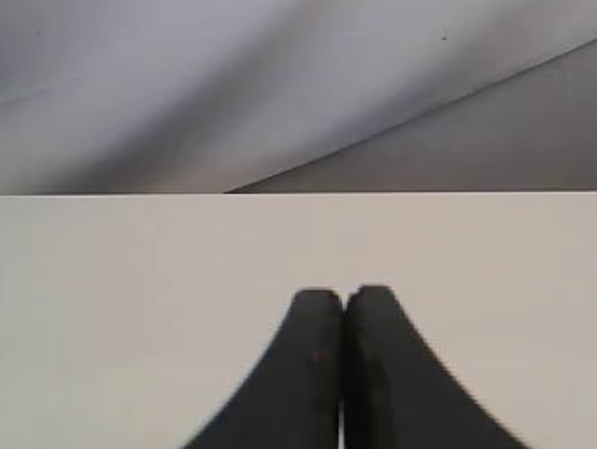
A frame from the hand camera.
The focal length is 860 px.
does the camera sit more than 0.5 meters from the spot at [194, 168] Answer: yes
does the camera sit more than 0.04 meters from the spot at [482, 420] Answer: yes
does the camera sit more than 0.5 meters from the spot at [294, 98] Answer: yes
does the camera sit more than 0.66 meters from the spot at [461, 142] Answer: yes
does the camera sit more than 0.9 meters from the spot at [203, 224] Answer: no
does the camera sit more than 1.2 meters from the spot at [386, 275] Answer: no
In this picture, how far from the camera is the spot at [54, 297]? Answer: 0.585 meters or so.
